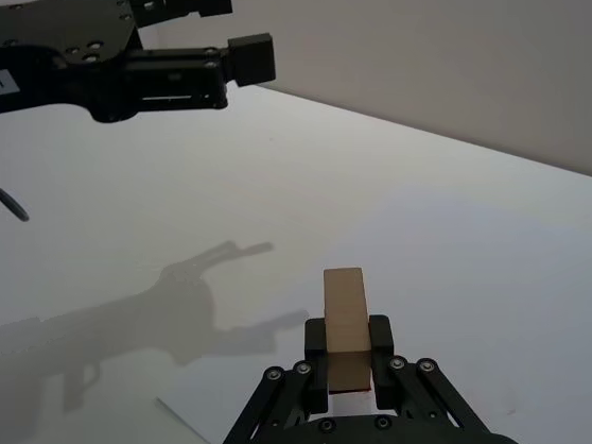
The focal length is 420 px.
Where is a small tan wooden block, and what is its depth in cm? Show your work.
Position in the image: (348, 336)
Endpoints: (344, 268), (350, 391)
Apparent span = √((350 − 344)² + (391 − 268)²) = 123 px
True span ≈ 5.0 cm
Depth = focal length × true span / apparent span = 420 × 5.0 / 123 = 17.1 cm
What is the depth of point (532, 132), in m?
0.462
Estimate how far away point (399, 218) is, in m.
0.368
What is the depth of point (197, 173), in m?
0.432
